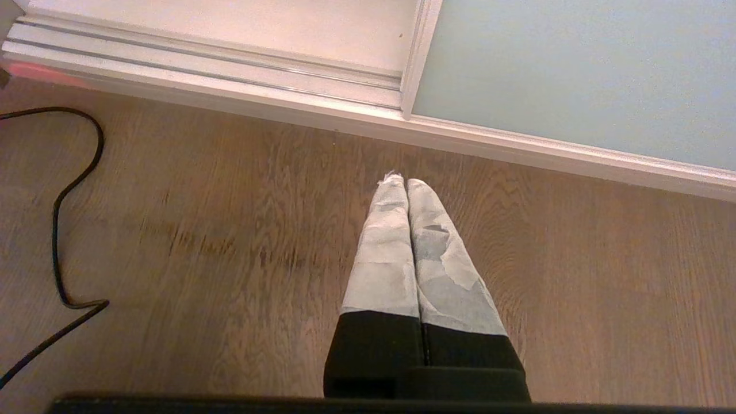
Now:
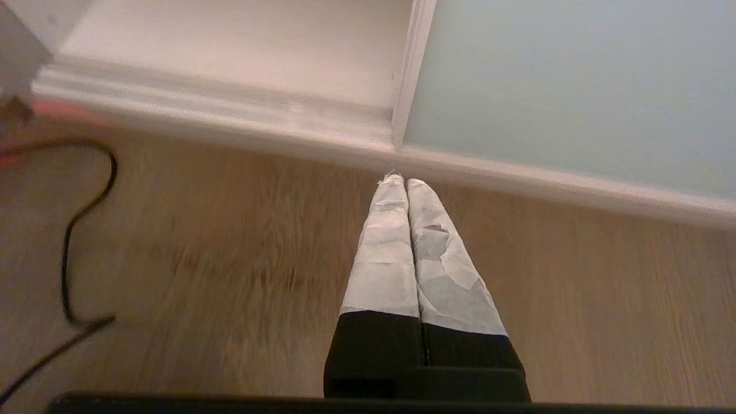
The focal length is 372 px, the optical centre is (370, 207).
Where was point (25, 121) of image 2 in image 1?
[2, 85]
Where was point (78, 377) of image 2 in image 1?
[77, 358]
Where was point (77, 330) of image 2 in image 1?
[72, 312]
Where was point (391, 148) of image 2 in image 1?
[399, 115]
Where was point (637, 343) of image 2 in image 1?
[653, 325]
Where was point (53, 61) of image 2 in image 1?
[25, 15]
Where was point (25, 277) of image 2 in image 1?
[15, 255]
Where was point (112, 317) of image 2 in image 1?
[108, 300]
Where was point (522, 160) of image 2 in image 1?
[543, 131]
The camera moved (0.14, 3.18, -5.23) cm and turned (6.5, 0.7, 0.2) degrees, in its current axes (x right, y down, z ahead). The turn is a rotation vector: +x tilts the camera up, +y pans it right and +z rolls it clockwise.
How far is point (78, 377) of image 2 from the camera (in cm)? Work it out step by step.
Match in image 1: (77, 358)
Lens distortion: small
Corrected for the turn = (77, 358) rotated by (-6.5, -0.7, -0.2) degrees = (54, 413)
Parallax in y = 413 − 377 = 36 px
Pixels from centre = 413 − 207 = 206 px
Depth = (focal length × move down − pixels from centre × move ahead) ÷ parallax = (372 × 3.18 − 206 × (-5.23)) ÷ 36 = (1182.96 − (-1077.38)) ÷ 36 = 2260.34 ÷ 36 = 62.8 cm
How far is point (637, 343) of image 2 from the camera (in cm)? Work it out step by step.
Match in image 1: (653, 325)
Lens distortion: small
Corrected for the turn = (653, 325) rotated by (-6.5, -0.7, -0.2) degrees = (659, 371)
Parallax in y = 371 − 343 = 28 px
Pixels from centre = 371 − 207 = 164 px
Depth = (focal length × move down − pixels from centre × move ahead) ÷ parallax = (372 × 3.18 − 164 × (-5.23)) ÷ 28 = (1182.96 − (-857.72)) ÷ 28 = 2040.68 ÷ 28 = 72.9 cm
